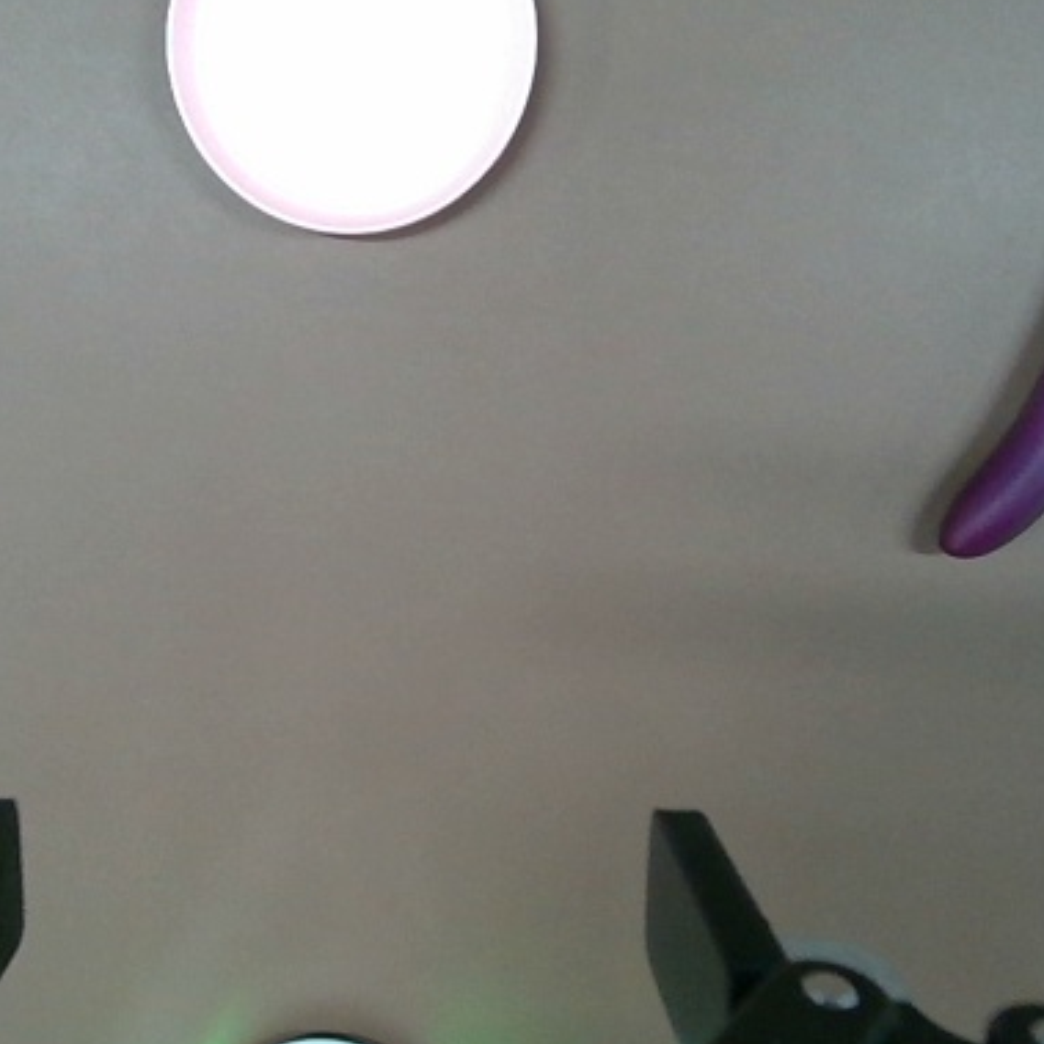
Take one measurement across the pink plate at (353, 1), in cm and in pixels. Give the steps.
True size ≈ 19.7 cm
Opposite edges: (169, 39), (535, 39)
Size in the image = 535 − 169 = 366 px
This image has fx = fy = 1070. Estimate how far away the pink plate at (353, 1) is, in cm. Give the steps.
Depth = focal length × true size / size in the image = 1070 × 19.7 / 366 = 57.6 cm
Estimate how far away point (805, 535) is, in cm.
62.8
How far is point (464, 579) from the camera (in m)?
0.646
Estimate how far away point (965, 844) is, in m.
0.658
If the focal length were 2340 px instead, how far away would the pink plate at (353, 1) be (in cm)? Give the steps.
Depth = focal length × true size / size in the image = 2340 × 19.7 / 366 = 126.0 cm
